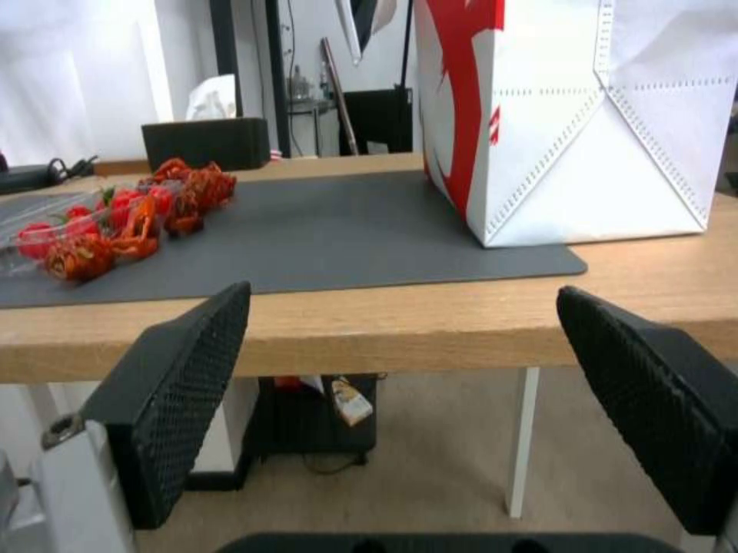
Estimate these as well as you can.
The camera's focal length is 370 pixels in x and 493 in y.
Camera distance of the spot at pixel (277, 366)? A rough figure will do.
9 inches
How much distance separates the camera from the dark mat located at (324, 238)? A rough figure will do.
14 inches
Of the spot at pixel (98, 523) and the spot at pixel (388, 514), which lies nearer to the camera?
the spot at pixel (98, 523)
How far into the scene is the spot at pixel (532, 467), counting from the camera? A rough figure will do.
48 inches
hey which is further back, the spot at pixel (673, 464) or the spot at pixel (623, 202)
the spot at pixel (623, 202)
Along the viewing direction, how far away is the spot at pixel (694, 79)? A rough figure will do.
11 inches
